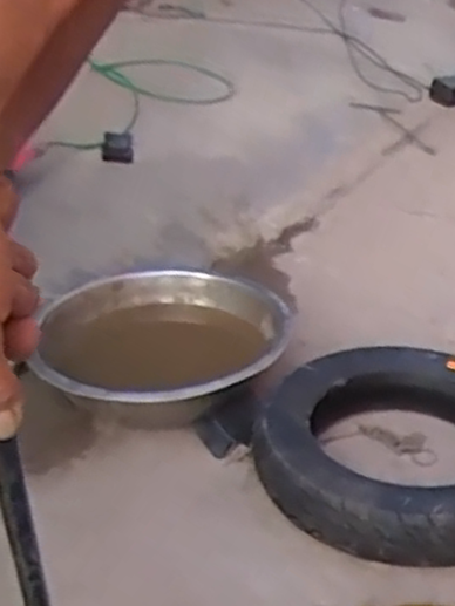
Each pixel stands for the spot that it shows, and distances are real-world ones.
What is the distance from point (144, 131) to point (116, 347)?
874mm

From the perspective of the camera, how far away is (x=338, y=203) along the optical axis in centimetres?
191.1

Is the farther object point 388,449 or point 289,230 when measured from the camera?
point 289,230

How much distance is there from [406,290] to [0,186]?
144.2cm

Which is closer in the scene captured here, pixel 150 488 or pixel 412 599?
pixel 412 599

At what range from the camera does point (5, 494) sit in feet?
1.583

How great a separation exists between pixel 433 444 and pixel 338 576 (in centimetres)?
28.2

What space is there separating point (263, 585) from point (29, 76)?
0.718 metres

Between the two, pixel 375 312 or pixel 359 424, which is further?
pixel 375 312

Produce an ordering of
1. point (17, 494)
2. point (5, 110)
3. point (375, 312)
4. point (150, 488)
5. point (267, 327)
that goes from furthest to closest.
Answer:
point (375, 312)
point (267, 327)
point (150, 488)
point (17, 494)
point (5, 110)

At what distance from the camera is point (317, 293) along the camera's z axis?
1.697 m

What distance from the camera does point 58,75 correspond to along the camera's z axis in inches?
14.76

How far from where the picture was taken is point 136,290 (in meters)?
1.413

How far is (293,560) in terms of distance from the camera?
0.960m

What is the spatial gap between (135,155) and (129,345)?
2.452ft

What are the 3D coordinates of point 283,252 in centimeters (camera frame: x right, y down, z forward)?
(11.5, -10.3, 172.4)

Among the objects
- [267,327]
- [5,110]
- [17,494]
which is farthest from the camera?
[267,327]

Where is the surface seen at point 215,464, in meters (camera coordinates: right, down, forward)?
(-0.016, 0.215, 1.126)

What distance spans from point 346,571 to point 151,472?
0.298 meters

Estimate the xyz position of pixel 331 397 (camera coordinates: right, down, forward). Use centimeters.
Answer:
(14.3, 13.1, 115.4)

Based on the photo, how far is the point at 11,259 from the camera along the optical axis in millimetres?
376

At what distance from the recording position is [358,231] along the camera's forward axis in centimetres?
184.9

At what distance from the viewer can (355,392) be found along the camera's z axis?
1171 mm
